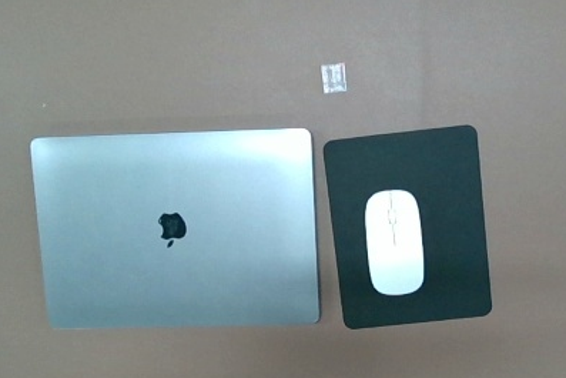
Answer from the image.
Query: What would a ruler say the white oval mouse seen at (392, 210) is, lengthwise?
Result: 0.113 meters.
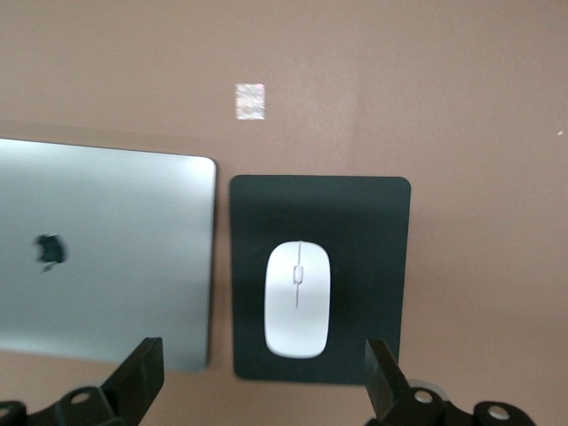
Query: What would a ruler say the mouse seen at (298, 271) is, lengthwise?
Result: 0.116 meters.
